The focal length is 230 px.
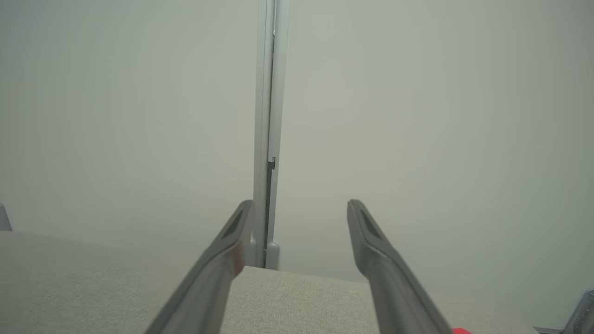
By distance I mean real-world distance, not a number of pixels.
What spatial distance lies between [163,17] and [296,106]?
39.5cm

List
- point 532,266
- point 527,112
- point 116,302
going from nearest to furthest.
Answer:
point 116,302, point 527,112, point 532,266

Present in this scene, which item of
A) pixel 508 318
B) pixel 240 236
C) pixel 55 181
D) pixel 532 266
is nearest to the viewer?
pixel 240 236

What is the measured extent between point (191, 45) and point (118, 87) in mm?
245

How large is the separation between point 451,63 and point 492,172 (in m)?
0.282

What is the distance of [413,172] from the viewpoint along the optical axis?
58.2 centimetres

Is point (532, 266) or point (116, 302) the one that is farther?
point (532, 266)

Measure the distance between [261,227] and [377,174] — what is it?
361mm

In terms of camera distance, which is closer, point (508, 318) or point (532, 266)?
point (508, 318)

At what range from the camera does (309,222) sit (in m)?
0.658

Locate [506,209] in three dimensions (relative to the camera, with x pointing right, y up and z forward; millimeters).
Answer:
(539, -61, 574)

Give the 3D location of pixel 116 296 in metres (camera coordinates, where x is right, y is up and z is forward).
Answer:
(-0.234, -0.143, 0.290)

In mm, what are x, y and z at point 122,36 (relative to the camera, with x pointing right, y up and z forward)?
(-453, 389, 575)

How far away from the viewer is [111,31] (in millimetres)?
574

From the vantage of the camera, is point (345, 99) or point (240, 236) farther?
point (345, 99)

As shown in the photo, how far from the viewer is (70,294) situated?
284 millimetres

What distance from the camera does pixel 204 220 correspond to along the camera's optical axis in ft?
2.286

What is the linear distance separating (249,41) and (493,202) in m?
0.730

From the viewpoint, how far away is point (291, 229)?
672 mm

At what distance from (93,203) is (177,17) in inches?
24.49

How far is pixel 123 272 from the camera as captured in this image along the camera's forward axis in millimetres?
342

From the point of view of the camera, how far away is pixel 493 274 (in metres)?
0.626

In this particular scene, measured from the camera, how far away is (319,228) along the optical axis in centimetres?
66.0
